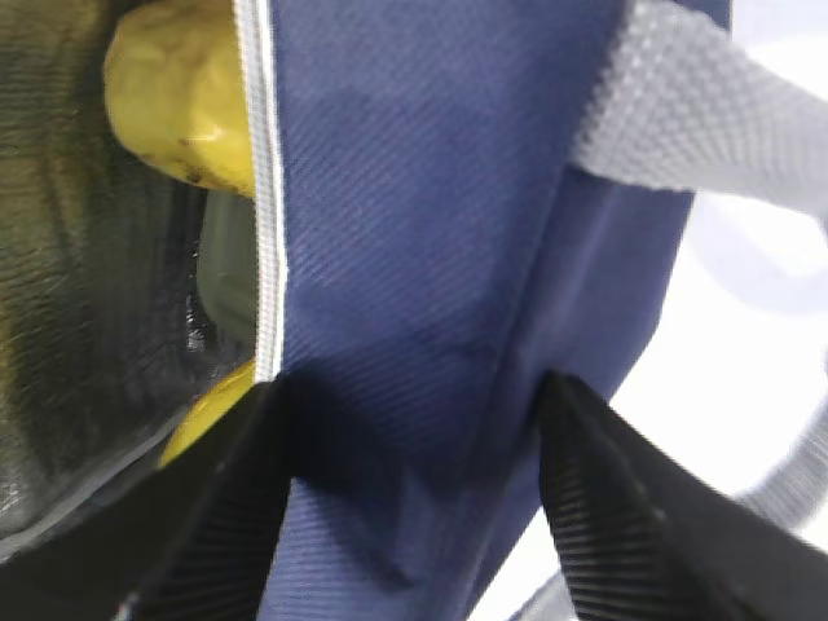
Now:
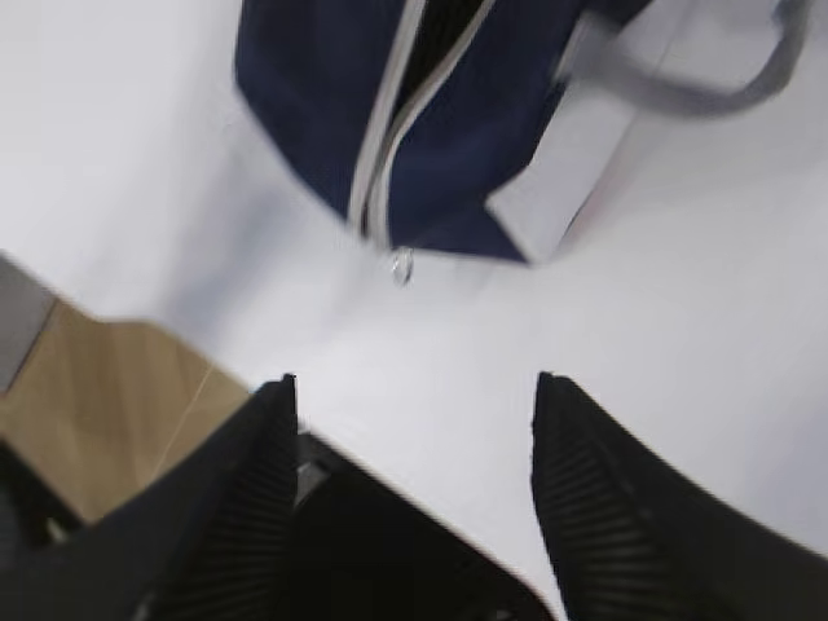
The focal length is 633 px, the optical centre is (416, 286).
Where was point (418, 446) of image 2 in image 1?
out of view
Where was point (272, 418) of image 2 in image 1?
on the gripper
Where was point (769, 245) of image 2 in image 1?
out of view
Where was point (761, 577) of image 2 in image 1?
on the gripper
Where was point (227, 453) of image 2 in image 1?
on the gripper
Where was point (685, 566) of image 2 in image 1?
on the gripper
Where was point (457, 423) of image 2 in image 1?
out of view
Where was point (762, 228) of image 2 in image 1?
out of view
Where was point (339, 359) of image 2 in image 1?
out of view
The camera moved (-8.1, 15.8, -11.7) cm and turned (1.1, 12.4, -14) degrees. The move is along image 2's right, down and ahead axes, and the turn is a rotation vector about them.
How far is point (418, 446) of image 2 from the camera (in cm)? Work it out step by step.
In image 1: out of view, so can't triangulate
Estimated depth ≈ 40.9 cm
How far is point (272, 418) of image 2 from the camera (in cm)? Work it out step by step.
In image 1: it moves with the camera, so can't triangulate
Estimated depth ≈ 10.1 cm
